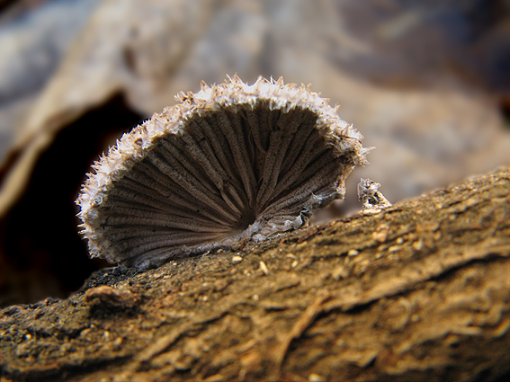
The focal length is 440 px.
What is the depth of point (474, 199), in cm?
2.7
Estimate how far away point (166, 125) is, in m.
0.029
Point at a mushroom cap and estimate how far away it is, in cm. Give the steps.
Position in the image: (217, 173)
Edge pixels: (82, 224), (352, 127)
Size in the image = √((352 − 82)² + (224 − 127)²) = 287 px
Physical size ≈ 2.1 cm
Distance from the camera = focal length × physical size ÷ size in the image = 440 × 2.1 ÷ 287 = 3.2 cm
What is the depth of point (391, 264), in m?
0.026
